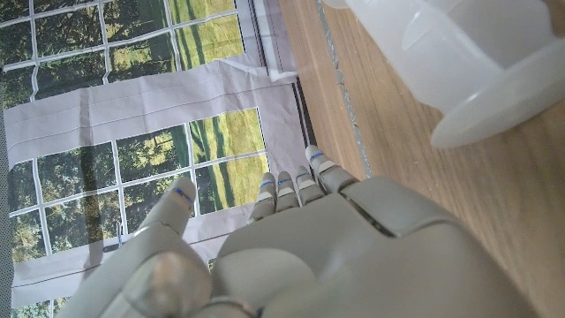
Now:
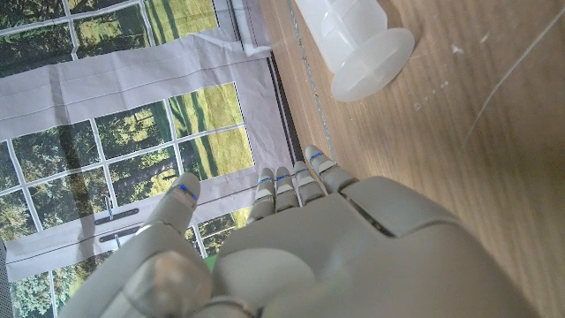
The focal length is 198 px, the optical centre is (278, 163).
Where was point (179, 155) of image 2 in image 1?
[195, 181]
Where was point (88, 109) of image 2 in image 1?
[111, 131]
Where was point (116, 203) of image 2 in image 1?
[127, 230]
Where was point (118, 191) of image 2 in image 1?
[130, 216]
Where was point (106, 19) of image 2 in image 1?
[138, 47]
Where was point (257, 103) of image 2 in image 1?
[280, 130]
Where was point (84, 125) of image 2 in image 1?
[105, 147]
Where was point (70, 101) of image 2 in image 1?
[95, 122]
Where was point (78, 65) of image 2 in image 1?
[107, 89]
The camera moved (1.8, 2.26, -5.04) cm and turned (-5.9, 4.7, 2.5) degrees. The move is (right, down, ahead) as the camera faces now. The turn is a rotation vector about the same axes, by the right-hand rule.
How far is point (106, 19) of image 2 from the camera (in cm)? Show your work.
Match in image 1: (138, 47)
Lens distortion: small, but non-square pixels can throw off triangulation
Depth ≈ 55.1 cm
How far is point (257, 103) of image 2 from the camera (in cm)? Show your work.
Match in image 1: (280, 130)
Lens distortion: small
Without the rotation = (280, 130) rotated by (5.9, -4.7, -2.5) degrees = (262, 109)
Disparity in y = 109 - 103 = 6 px, too small to triangulate
Depth ≈ 57.5 cm
